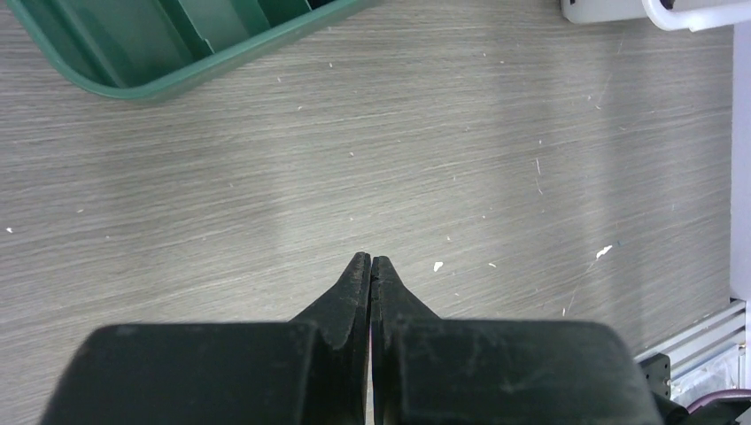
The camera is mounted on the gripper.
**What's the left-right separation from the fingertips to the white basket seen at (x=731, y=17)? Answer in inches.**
12.2 in to the right

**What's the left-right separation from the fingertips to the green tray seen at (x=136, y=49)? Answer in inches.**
5.9 in to the left

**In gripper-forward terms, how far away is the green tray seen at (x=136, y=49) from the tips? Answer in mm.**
approx. 154 mm

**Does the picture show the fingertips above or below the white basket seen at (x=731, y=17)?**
below

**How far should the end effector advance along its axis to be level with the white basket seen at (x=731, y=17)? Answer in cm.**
approx. 26.0 cm

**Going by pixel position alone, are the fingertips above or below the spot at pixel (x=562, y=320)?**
above

